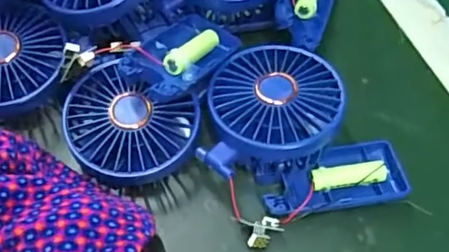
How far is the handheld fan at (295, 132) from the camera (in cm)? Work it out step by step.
Opposite edges: (240, 51), (334, 211)
Physical span ≈ 12.2 cm
Span in the image = sqrt((334 - 240)^2 + (211 - 51)^2) = 186 px
Focal length ≈ 530 px
Distance = focal length * physical span / span in the image = 530 * 12.2 / 186 = 34.8 cm
